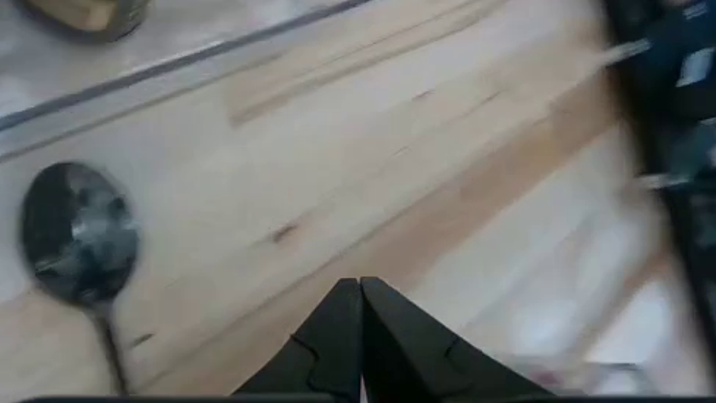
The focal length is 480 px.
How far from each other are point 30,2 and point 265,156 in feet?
0.342

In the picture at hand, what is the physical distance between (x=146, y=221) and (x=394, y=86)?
149 millimetres

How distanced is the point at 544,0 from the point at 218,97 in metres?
0.258

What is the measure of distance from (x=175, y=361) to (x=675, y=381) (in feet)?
1.381

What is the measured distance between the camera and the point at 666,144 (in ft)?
1.291

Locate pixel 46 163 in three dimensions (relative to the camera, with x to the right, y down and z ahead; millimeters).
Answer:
(-115, -14, 166)

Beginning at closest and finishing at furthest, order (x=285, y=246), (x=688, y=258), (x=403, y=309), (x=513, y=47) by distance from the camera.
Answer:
(x=403, y=309), (x=285, y=246), (x=513, y=47), (x=688, y=258)

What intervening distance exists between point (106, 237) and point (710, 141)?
0.438 metres

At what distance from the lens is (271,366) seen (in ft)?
0.211

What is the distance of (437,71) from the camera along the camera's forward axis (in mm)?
284

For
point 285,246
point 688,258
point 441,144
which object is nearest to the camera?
point 285,246

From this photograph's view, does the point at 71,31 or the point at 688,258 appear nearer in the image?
the point at 71,31

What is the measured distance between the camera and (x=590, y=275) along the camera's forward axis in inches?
14.02

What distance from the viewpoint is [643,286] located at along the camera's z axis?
0.397m

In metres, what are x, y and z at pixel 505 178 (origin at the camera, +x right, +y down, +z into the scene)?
(0.092, -0.014, 0.311)

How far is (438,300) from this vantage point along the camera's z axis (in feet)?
0.889

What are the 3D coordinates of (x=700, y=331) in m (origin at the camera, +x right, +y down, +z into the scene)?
(0.307, 0.118, 0.446)

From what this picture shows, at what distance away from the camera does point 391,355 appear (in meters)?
0.076

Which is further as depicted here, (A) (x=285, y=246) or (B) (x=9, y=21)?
(A) (x=285, y=246)

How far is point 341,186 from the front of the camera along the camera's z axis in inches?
9.43

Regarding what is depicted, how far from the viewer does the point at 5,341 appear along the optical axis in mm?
154

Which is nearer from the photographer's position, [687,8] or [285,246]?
[285,246]

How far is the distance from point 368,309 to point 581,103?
33.4cm
